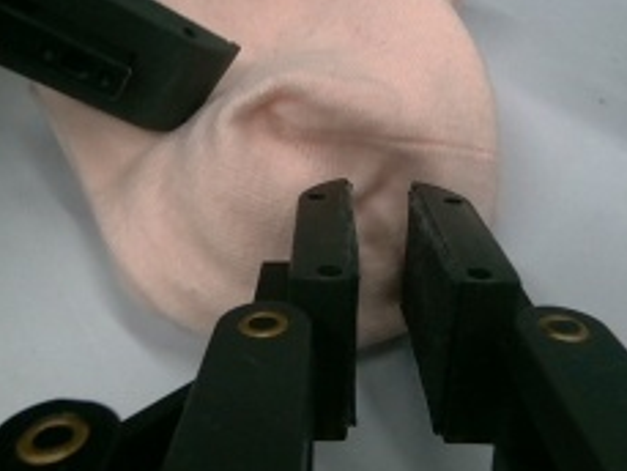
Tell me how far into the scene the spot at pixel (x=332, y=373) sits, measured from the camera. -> 7.2 centimetres
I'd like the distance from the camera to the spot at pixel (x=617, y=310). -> 10.8 centimetres
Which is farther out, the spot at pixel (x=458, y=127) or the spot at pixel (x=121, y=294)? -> the spot at pixel (x=121, y=294)
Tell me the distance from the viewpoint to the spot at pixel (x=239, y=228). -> 9.6 centimetres
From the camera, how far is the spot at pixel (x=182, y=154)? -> 10.1 centimetres
